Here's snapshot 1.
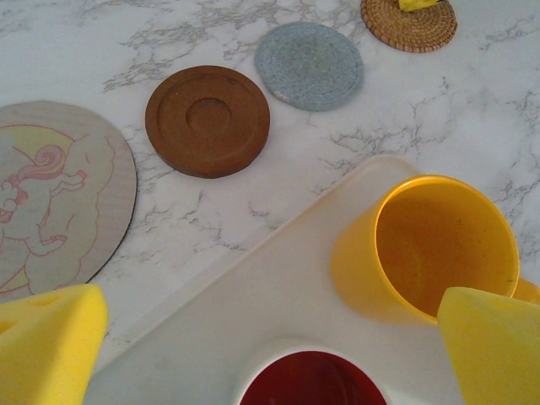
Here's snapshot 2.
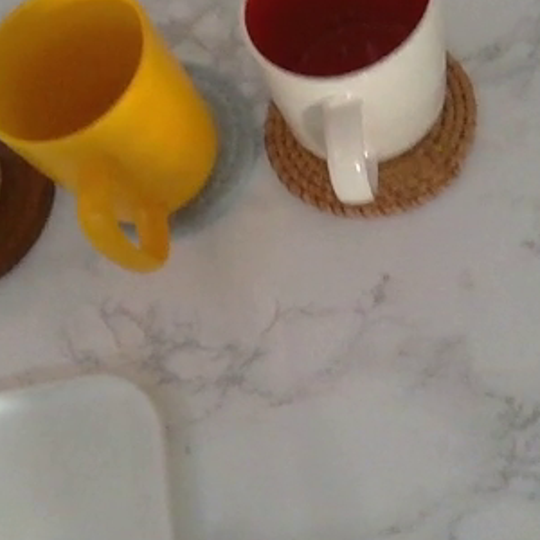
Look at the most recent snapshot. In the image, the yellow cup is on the left.
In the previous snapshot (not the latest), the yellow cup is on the right.
